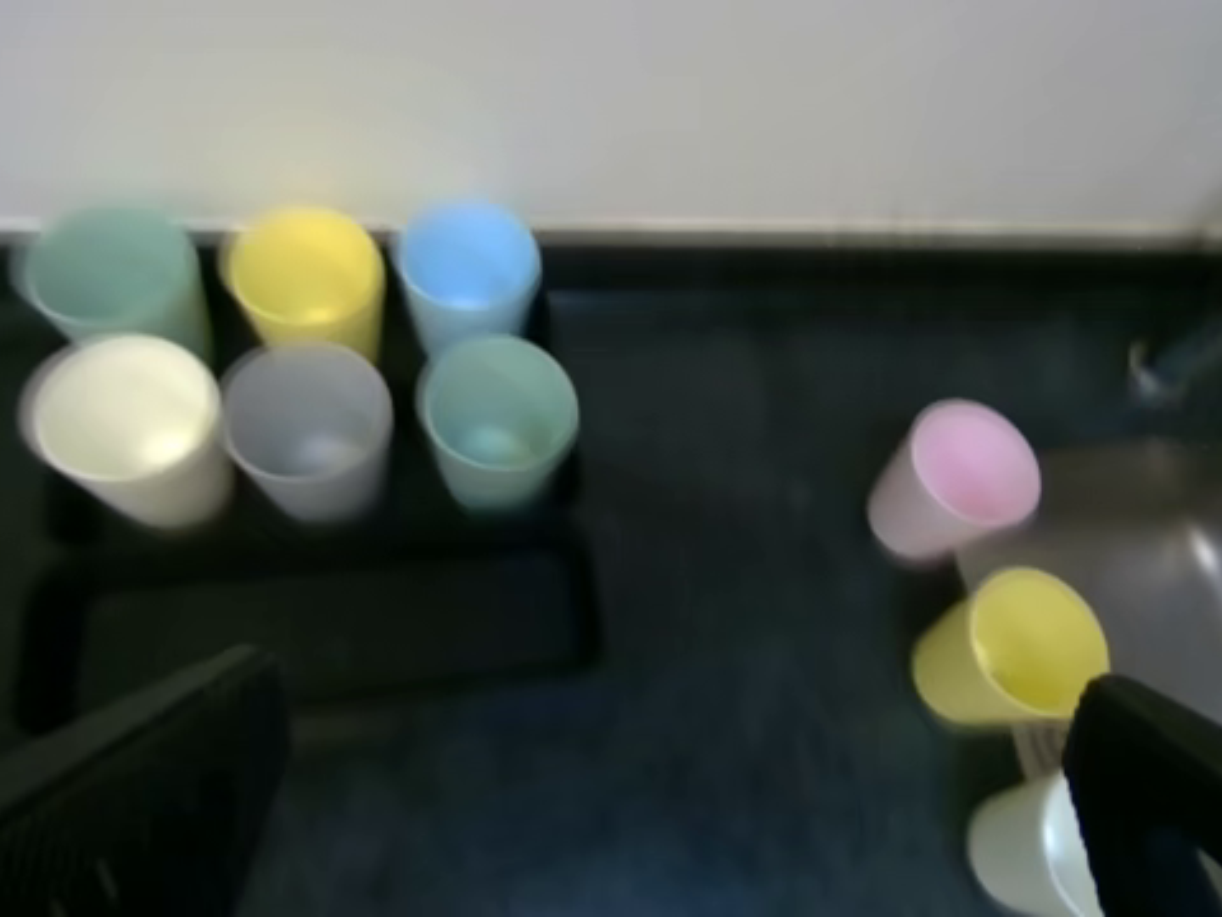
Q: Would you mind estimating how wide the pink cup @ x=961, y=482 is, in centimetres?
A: The span of the pink cup @ x=961, y=482 from edge to edge is 10 cm.
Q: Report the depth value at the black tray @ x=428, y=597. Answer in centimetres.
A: The distance from the camera to the black tray @ x=428, y=597 is 45 cm.
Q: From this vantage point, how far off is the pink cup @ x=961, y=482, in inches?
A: The pink cup @ x=961, y=482 appears at a camera distance of 19 in.
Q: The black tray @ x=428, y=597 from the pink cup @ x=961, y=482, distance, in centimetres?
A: Measured point to point, the black tray @ x=428, y=597 and the pink cup @ x=961, y=482 are 31 cm apart.
